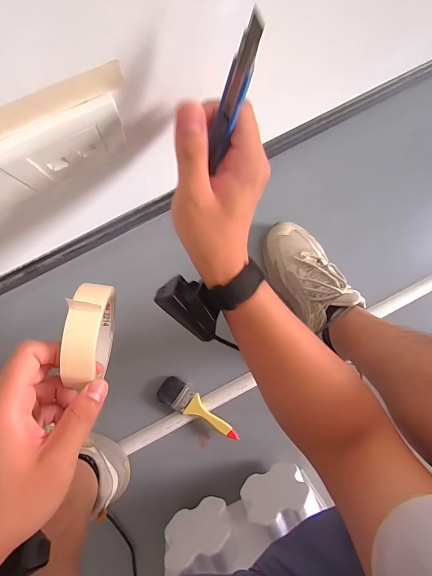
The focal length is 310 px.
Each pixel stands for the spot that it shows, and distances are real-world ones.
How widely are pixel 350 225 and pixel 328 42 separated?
542 mm

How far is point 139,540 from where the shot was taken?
0.591 metres

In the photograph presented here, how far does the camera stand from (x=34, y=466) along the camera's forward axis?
20.8cm

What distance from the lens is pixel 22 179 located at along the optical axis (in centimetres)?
22.9

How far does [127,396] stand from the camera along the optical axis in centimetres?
60.2

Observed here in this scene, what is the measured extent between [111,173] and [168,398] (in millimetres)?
425

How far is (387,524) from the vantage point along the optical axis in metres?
0.221

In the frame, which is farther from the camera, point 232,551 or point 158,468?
point 158,468

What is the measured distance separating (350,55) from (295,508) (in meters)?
0.935

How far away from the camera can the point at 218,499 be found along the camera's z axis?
1.951 feet

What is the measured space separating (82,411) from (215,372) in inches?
16.27

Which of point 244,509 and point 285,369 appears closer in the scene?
point 285,369

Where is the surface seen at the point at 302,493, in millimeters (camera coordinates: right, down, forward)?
(150, 358, 539)

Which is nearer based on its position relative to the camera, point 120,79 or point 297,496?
point 120,79

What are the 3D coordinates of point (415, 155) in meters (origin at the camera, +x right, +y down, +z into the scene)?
(0.566, -0.376, 0.880)

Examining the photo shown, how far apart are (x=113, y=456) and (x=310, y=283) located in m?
0.459

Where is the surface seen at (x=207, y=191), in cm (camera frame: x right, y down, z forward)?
(-0.6, -7.1, 23.0)

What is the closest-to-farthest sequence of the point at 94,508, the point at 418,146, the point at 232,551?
the point at 94,508 < the point at 232,551 < the point at 418,146

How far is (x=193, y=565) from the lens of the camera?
49.1cm

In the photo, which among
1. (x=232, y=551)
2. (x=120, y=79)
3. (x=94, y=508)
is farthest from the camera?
(x=232, y=551)

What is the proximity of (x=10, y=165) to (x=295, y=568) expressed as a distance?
516mm

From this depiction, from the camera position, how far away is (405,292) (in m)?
0.678

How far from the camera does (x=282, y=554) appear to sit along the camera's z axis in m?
0.411
